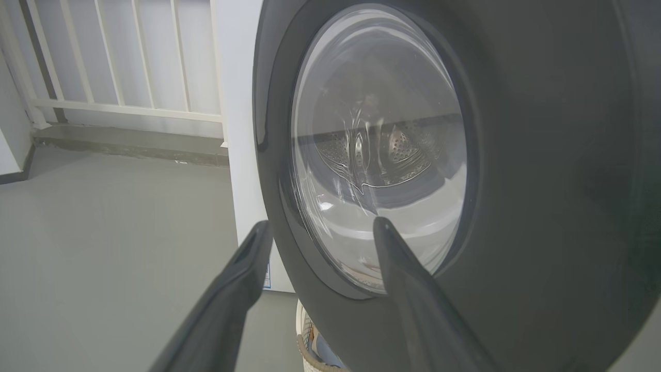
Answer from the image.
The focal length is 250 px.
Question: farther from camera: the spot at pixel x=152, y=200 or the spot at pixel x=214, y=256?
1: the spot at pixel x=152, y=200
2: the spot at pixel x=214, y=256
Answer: 1: the spot at pixel x=152, y=200

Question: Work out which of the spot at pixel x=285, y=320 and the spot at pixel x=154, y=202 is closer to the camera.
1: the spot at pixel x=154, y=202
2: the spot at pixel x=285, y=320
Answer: 2: the spot at pixel x=285, y=320

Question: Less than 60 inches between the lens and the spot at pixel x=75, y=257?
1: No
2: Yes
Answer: 2: Yes

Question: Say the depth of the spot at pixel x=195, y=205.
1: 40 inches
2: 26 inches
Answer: 1: 40 inches

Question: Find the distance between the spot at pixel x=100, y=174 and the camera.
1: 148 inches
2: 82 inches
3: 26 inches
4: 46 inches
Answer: 4: 46 inches

